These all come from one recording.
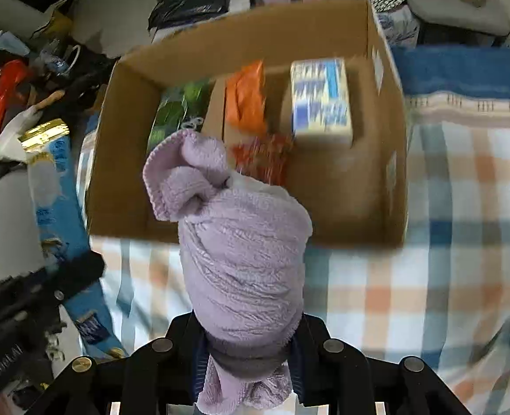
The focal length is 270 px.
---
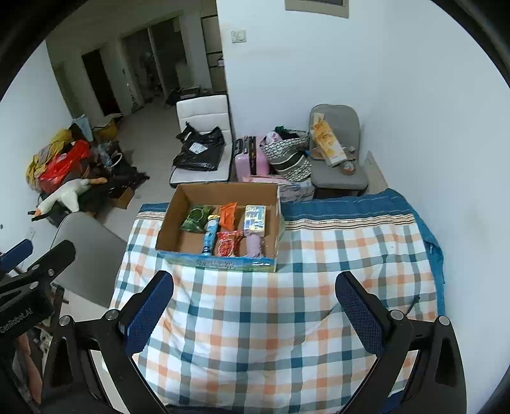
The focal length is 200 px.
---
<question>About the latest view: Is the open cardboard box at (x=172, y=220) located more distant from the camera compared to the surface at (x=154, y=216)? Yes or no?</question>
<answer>No</answer>
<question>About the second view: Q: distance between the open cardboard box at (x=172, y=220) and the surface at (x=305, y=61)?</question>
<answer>118.4 centimeters</answer>
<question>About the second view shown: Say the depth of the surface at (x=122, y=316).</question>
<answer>6.4 centimeters</answer>
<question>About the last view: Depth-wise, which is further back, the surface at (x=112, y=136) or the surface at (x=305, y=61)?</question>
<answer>The surface at (x=112, y=136)</answer>
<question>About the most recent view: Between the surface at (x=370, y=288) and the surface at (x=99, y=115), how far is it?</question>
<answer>448.4 centimeters</answer>
